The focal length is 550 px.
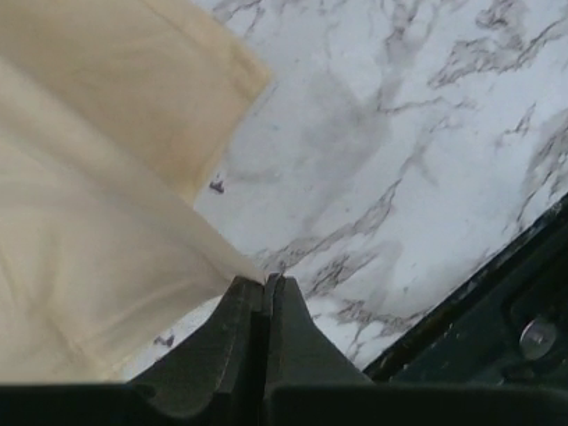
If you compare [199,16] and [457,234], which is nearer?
[199,16]

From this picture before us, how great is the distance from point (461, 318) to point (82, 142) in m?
0.237

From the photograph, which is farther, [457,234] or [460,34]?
[457,234]

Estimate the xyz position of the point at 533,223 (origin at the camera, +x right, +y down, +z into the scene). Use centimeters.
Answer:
(15.4, 0.6, 33.3)

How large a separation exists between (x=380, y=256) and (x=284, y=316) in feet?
0.647

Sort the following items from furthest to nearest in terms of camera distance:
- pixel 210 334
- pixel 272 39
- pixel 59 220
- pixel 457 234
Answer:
1. pixel 457 234
2. pixel 272 39
3. pixel 59 220
4. pixel 210 334

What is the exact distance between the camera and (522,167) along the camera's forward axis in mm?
318

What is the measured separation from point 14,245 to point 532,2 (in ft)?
0.929

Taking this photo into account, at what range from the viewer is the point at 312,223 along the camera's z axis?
0.905 ft

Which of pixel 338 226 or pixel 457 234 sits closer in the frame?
pixel 338 226

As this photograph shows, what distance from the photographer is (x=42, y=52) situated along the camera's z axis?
213 mm

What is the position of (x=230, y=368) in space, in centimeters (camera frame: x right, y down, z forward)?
(-0.8, 2.3, 8.2)

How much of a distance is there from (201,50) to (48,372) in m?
0.154

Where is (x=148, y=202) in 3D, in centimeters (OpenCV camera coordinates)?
(-5.6, -0.4, 22.7)

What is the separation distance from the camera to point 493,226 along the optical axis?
32.1 centimetres

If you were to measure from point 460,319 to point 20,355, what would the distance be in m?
0.240

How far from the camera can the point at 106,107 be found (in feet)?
0.743

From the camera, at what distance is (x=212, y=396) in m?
0.069

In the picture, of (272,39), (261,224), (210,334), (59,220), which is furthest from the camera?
(261,224)

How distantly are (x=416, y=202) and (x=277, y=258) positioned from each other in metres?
0.084

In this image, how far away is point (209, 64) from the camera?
237 mm

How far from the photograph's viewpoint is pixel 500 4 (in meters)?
0.284

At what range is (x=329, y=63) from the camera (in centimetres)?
25.7
